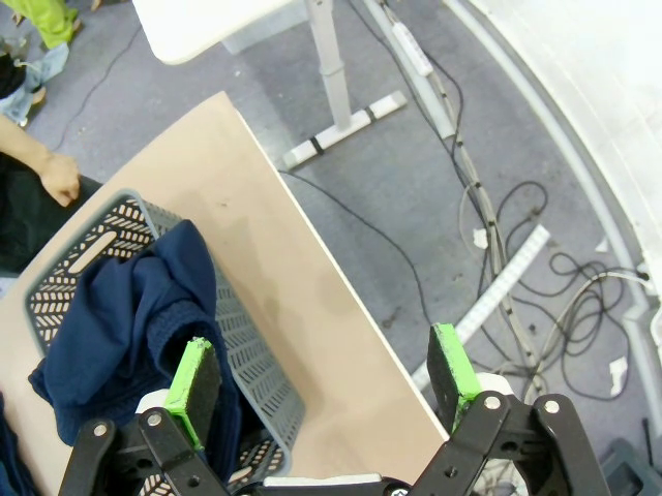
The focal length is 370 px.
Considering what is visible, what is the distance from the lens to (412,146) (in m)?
1.29

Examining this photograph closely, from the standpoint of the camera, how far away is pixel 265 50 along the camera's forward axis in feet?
4.55

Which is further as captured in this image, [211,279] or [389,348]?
[389,348]

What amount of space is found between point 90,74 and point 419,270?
184.8 cm

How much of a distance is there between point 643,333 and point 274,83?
180.3 cm

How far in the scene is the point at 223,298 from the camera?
37.8 cm

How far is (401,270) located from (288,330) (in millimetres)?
905

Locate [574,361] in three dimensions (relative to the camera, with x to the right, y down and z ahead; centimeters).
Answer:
(91.2, 38.6, 116.8)

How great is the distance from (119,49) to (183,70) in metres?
0.49

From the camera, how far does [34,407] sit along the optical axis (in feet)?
1.54

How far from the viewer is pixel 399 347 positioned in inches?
49.68

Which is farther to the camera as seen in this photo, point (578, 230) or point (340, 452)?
point (578, 230)

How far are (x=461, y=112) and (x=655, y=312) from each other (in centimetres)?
114.6

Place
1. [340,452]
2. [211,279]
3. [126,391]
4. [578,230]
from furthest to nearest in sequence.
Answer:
[578,230] → [340,452] → [211,279] → [126,391]

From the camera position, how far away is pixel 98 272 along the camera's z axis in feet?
0.99

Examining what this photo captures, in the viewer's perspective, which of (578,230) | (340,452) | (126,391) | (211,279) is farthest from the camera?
(578,230)

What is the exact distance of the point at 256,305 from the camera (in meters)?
0.42

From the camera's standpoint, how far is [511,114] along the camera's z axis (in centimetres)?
124.8

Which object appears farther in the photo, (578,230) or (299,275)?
(578,230)

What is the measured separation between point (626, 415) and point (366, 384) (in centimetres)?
147.4

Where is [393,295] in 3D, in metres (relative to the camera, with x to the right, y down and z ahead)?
(0.216, 0.127, 1.273)

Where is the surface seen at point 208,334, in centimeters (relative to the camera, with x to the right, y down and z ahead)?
(-9.2, 5.8, 27.2)

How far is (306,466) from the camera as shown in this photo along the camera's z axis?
1.331ft
